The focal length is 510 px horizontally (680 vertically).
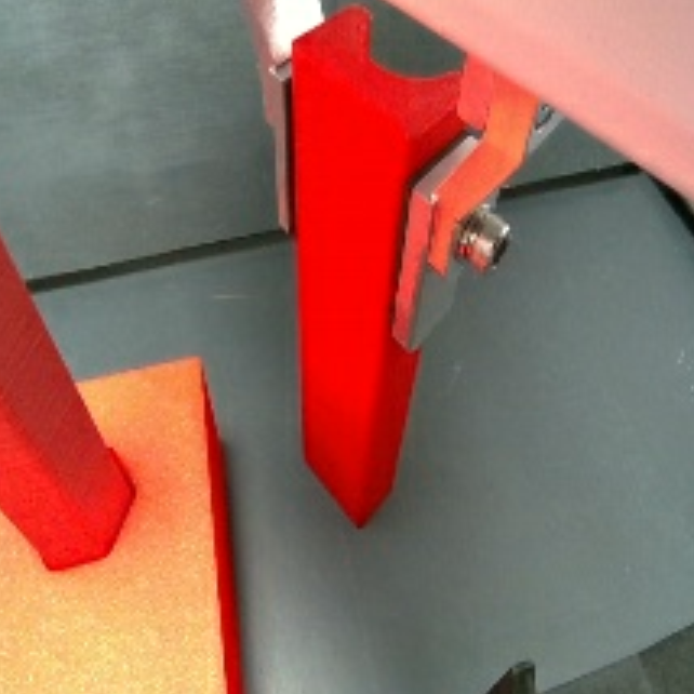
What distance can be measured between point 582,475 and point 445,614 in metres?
0.085

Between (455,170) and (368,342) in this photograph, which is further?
(368,342)

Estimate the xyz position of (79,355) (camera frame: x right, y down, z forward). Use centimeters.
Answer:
(-14.0, 0.3, 26.0)

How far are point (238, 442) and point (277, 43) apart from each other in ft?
0.491

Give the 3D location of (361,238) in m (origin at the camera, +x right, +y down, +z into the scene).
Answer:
(0.004, -0.021, 0.133)

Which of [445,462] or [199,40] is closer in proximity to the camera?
[445,462]

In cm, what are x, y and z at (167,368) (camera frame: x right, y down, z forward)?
(-7.1, 0.6, 19.8)

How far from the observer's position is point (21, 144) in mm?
264

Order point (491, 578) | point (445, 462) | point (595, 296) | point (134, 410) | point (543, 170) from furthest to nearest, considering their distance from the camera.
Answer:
point (543, 170)
point (595, 296)
point (445, 462)
point (491, 578)
point (134, 410)

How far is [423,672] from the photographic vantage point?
0.641ft

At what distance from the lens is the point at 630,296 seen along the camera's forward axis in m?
0.295

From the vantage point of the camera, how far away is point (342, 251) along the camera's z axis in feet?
0.470

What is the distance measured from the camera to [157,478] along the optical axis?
17.5cm

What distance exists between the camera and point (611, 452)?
0.246 m

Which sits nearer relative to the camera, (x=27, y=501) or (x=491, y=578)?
(x=27, y=501)

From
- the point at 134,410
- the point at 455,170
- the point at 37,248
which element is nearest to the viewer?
the point at 455,170

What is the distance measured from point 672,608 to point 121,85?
1.061ft

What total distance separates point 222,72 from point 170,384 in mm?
153

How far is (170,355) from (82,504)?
0.123m

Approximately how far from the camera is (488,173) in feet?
0.329

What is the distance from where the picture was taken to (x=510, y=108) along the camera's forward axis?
0.088 meters

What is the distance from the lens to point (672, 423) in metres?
0.255

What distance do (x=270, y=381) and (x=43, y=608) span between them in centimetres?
12.8
